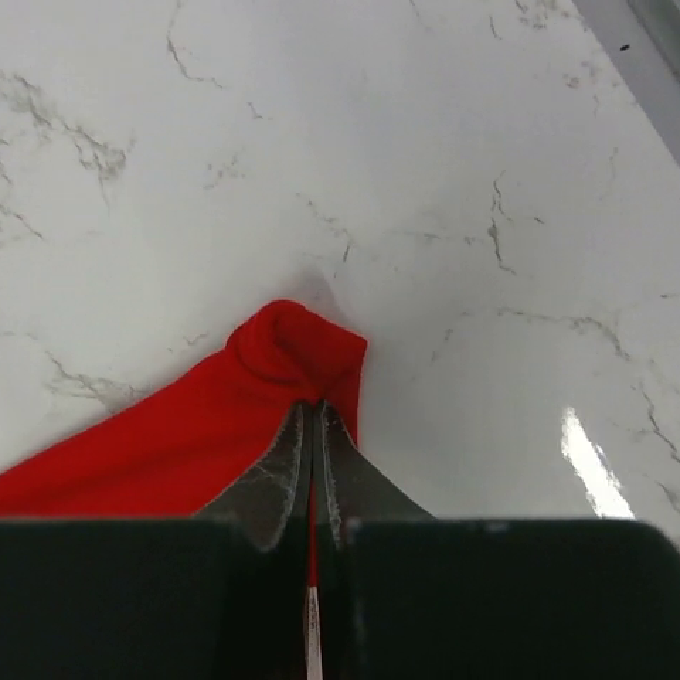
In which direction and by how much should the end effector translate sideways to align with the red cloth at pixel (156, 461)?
50 millimeters to the left.
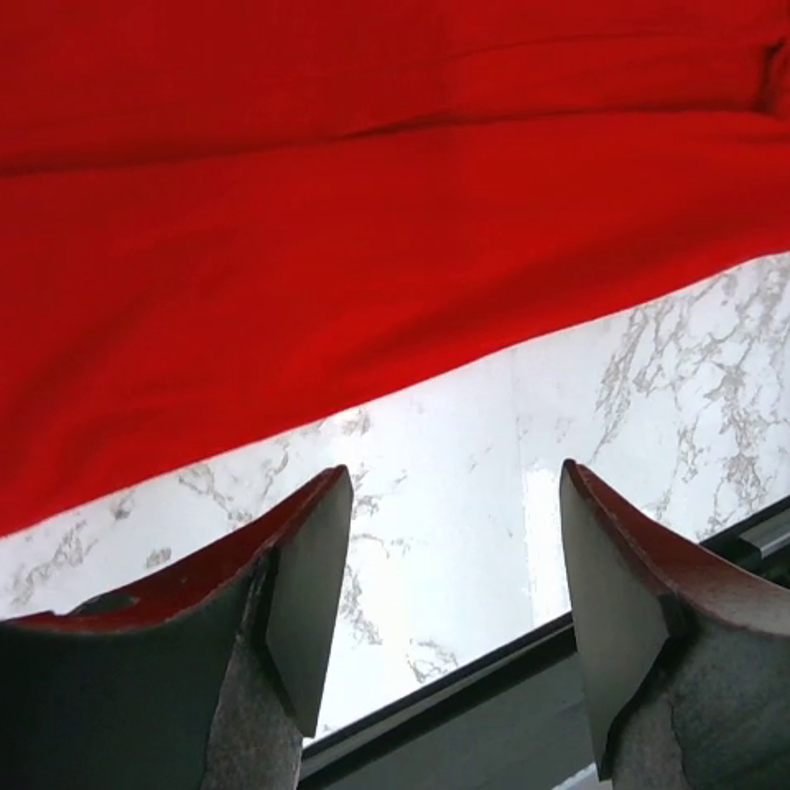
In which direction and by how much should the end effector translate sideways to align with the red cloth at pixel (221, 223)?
77 millimeters to the left.
